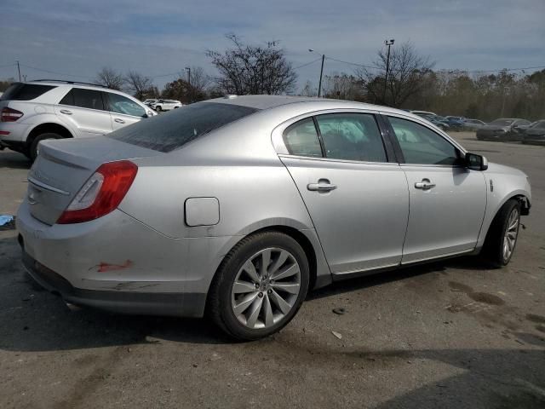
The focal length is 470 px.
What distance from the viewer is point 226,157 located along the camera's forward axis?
2992 millimetres

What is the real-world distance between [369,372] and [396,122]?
2.14m

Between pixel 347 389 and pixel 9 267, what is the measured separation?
3152mm

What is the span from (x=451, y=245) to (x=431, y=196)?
24.6 inches

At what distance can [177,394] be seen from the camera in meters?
2.55

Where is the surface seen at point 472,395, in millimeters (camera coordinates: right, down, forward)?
(1147, 1098, 2727)

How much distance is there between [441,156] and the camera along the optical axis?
434cm

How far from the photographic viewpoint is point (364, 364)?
2.99 meters

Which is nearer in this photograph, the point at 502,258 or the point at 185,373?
the point at 185,373

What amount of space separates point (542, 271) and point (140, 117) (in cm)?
809

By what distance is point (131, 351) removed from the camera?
9.74ft

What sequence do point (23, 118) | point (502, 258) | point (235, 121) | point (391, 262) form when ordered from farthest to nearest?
1. point (23, 118)
2. point (502, 258)
3. point (391, 262)
4. point (235, 121)

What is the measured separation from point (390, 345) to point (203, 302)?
133 cm

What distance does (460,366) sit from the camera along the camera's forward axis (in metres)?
3.04

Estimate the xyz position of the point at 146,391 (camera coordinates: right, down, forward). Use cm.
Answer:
(-68, 101, 257)

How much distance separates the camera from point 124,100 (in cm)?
1011

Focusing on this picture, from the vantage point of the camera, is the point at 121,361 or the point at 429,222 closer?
the point at 121,361

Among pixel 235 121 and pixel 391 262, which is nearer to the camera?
pixel 235 121

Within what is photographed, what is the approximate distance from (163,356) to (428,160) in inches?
109

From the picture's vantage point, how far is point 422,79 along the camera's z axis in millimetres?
45531

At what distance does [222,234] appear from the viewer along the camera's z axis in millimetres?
2848

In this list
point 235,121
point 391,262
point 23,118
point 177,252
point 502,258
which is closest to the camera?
point 177,252

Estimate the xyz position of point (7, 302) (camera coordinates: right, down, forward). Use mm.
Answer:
(-1970, 724, 3525)
